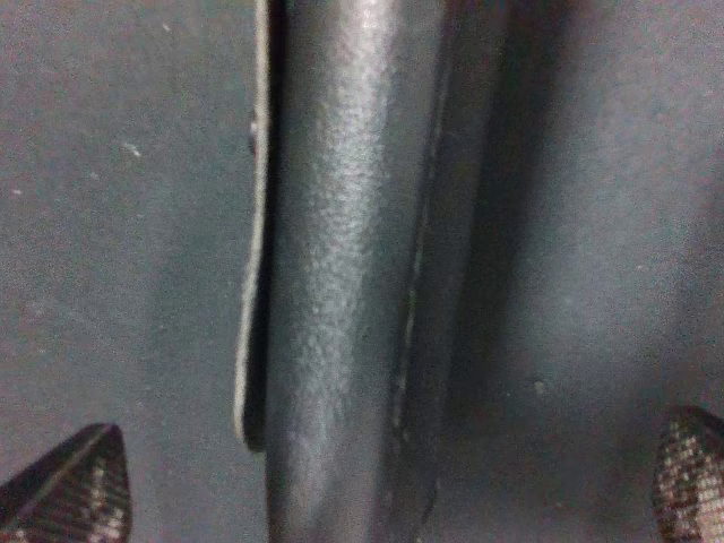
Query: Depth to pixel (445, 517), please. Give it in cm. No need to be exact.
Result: 20 centimeters
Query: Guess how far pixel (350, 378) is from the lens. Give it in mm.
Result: 109 millimeters
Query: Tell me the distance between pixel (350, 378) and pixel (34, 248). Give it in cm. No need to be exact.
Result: 11 centimeters
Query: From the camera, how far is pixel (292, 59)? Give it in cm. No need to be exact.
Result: 10 centimeters
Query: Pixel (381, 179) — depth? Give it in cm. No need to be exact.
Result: 10 centimeters
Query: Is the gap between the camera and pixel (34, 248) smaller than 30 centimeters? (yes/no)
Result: Yes
